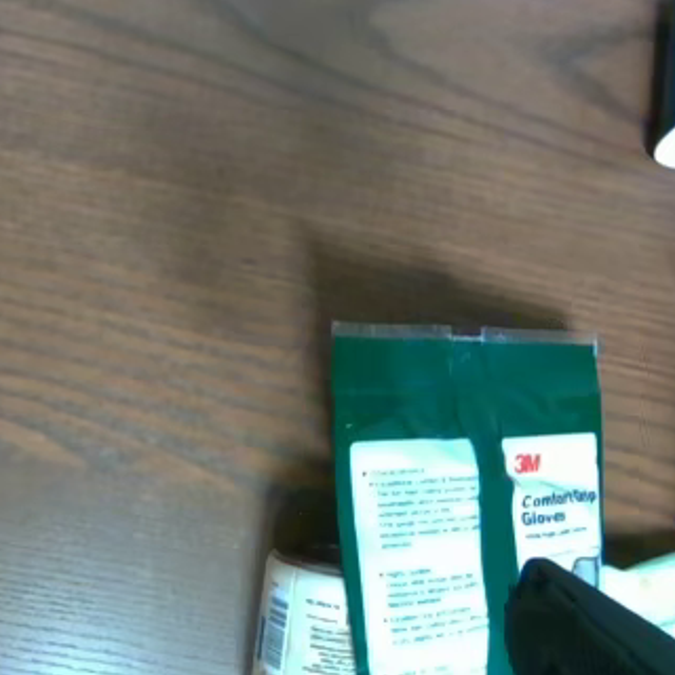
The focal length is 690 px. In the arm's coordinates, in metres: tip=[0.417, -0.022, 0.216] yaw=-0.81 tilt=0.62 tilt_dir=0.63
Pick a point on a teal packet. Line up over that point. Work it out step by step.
Teal packet: at (467, 410)
Going straight down, the gripper lands at: (190, 504)
Error right in the image ≈ 0.097 m
Error up in the image ≈ 0.039 m
Image right, in the arm's axes = (cos(yaw), sin(yaw)) = (cos(-0.81), sin(-0.81)) = (0.689, -0.724)
Image up, in the arm's axes = (-sin(yaw), cos(yaw)) = (0.724, 0.689)
Move = error right * image right + error up * image up = 0.097 * (0.689, -0.724) + 0.039 * (0.724, 0.689) = (0.095, -0.043) m
New position = tip + move = (0.417, -0.022) + (0.095, -0.043) = (0.512, -0.065) m
Length of the move = sqrt(0.095^2 + (-0.043)^2) = 0.104 m
Lined up already (within 0.02 m)? 0.104 >= 0.02, so no
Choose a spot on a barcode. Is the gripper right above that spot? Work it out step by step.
Barcode: at (279, 608)
Going straight down, the gripper lands at: (190, 504)
Error right in the image ≈ 0.034 m
Error up in the image ≈ -0.037 m
Image right, in the arm's axes = (cos(yaw), sin(yaw)) = (cos(-0.81), sin(-0.81)) = (0.689, -0.724)
Image up, in the arm's axes = (-sin(yaw), cos(yaw)) = (0.724, 0.689)
Move = error right * image right + error up * image up = 0.034 * (0.689, -0.724) + (-0.037) * (0.724, 0.689) = (-0.003, -0.050) m
New position = tip + move = (0.417, -0.022) + (-0.003, -0.050) = (0.414, -0.072) m
Length of the move = sqrt((-0.003)^2 + (-0.050)^2) = 0.050 m
Lined up (within 0.02 m)? 0.050 >= 0.02, so no
